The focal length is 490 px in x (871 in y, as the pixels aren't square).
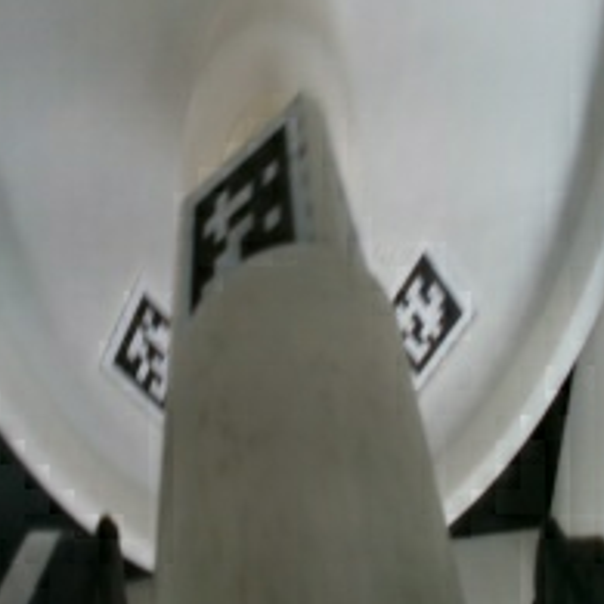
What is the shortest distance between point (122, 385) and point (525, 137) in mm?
141

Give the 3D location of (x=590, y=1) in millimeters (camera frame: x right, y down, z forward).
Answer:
(80, -47, 136)

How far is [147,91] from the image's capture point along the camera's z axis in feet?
0.47

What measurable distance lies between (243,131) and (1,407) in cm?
9.2

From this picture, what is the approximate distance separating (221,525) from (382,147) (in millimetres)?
105

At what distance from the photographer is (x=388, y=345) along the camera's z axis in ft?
0.25

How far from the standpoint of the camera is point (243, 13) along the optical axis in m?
0.14

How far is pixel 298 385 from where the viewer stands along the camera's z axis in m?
0.07

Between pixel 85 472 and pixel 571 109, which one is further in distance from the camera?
pixel 85 472

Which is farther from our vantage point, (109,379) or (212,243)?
(109,379)

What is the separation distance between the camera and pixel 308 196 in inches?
3.55

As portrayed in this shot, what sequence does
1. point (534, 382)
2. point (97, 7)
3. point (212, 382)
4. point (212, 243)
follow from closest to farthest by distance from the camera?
point (212, 382) → point (212, 243) → point (97, 7) → point (534, 382)

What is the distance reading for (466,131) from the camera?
150 millimetres

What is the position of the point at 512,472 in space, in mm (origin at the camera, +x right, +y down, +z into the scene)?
(84, 38, 197)

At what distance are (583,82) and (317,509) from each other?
0.414 feet

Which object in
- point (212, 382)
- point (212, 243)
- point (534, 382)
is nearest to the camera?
point (212, 382)

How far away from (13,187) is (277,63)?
8.3 centimetres

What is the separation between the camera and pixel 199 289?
89 mm

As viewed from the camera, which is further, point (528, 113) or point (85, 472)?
point (85, 472)

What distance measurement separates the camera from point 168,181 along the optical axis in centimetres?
15.1

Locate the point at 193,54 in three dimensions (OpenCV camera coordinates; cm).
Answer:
(-3.1, -3.9, 13.9)

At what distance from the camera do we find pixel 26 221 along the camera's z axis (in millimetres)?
152

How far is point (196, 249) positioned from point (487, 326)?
0.12 metres
